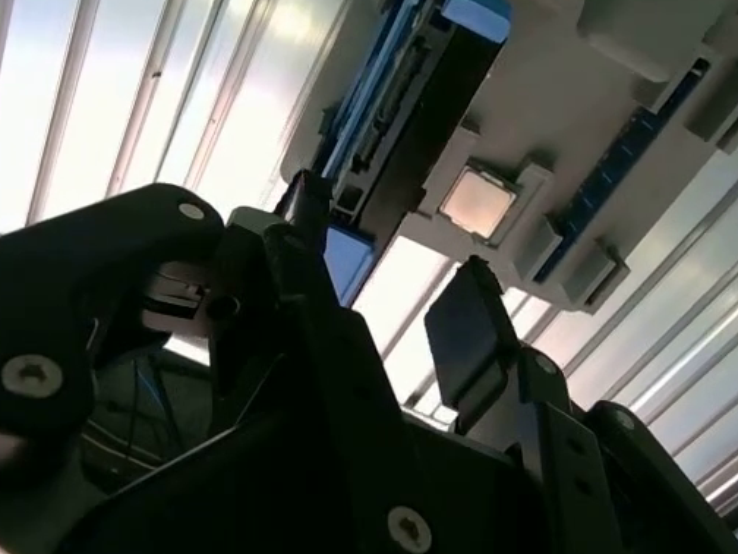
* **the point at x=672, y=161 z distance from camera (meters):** 0.32
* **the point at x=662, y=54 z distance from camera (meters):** 0.16
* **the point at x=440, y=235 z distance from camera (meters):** 0.34
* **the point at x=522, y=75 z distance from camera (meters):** 0.30
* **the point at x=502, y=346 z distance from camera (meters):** 0.13
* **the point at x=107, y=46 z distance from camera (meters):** 0.30
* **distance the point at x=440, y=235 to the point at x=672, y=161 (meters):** 0.13
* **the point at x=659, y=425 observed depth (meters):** 0.43
